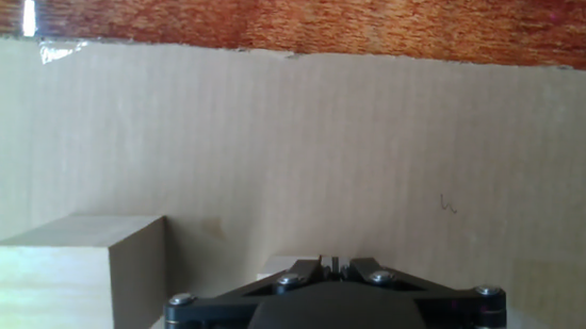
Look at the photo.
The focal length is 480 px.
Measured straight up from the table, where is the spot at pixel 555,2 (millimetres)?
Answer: Around 0 millimetres
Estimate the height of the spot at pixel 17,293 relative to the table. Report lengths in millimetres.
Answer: Around 66 millimetres
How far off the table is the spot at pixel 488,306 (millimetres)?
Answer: Around 153 millimetres
